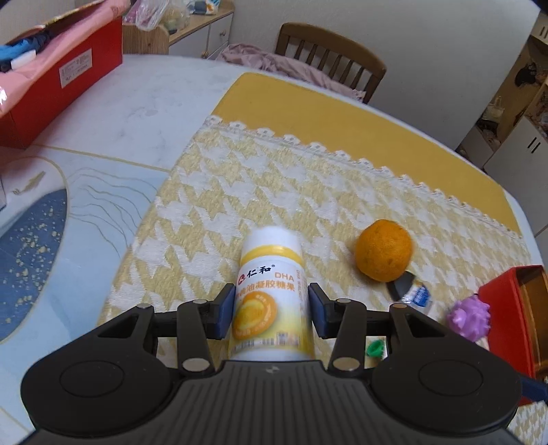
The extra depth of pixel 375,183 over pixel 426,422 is 27.0 centimetres.
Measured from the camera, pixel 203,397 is 4.8 centimetres away.
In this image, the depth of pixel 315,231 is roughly 24.1 centimetres.
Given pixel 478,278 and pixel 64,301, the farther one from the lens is pixel 478,278.
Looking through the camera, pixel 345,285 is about 21.7 centimetres away.
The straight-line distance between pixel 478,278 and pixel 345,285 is 22.9 centimetres.
